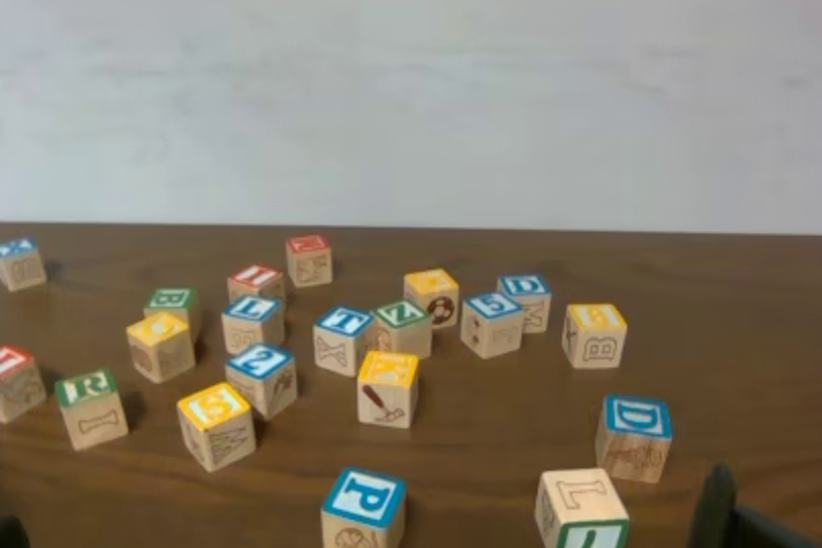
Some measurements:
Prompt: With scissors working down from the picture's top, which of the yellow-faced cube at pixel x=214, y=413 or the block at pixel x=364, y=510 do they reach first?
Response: The yellow-faced cube.

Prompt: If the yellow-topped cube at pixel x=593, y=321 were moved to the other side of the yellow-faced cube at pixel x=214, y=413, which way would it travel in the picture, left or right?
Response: Left.

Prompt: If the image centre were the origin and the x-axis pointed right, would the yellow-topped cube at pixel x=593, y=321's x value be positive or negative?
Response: Positive.

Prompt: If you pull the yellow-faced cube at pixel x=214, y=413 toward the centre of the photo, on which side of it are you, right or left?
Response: Right.

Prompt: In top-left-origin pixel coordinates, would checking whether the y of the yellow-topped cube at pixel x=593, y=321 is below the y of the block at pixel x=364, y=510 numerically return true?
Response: Yes.

